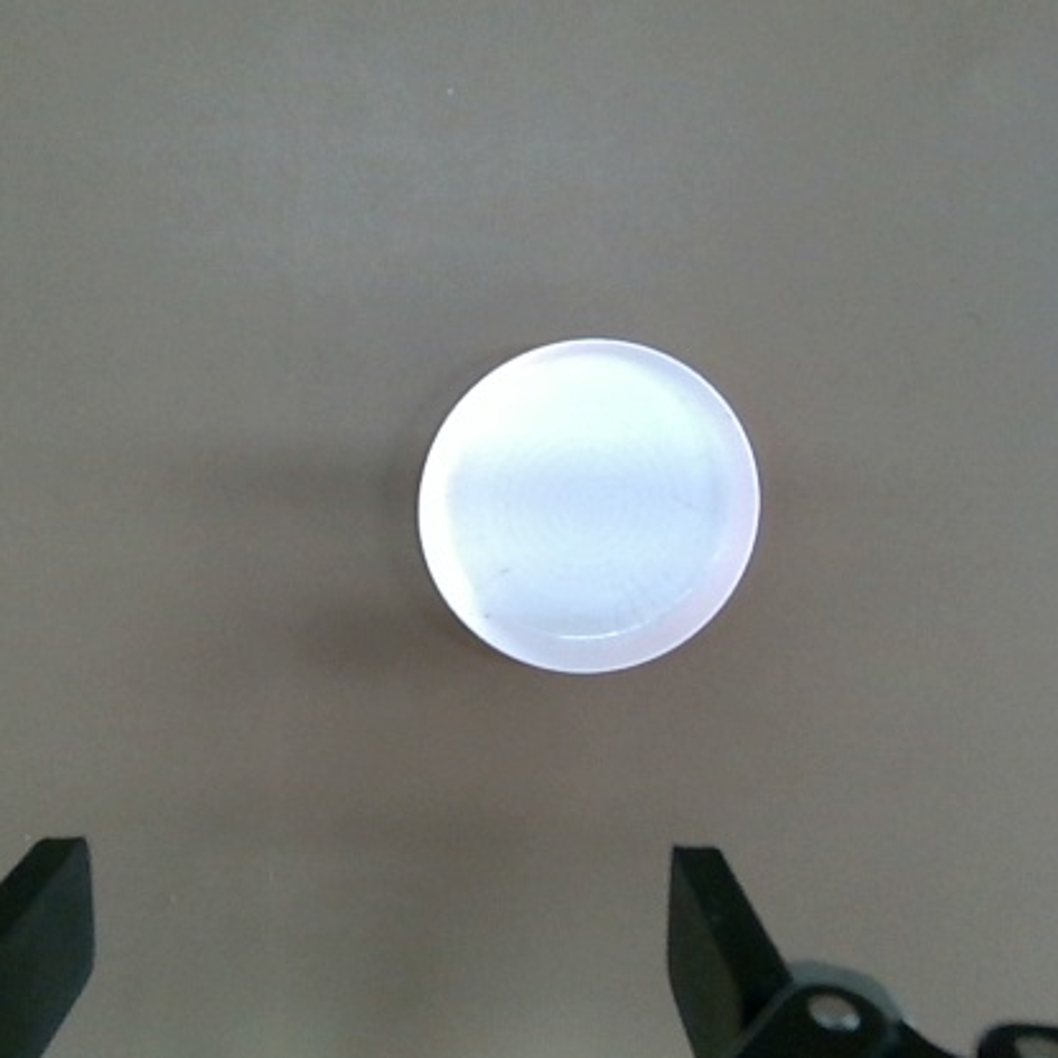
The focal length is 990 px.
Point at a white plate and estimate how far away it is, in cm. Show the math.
Position in the image: (591, 474)
Opposite edges: (420, 507), (756, 507)
Size in pixels = 756 - 420 = 336 px
True size: about 18.3 cm
Distance from the camera = focal length * true size / size in pixels = 990 * 18.3 / 336 = 53.9 cm
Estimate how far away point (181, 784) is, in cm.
58.3
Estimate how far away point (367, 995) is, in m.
0.614
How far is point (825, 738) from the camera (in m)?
0.582
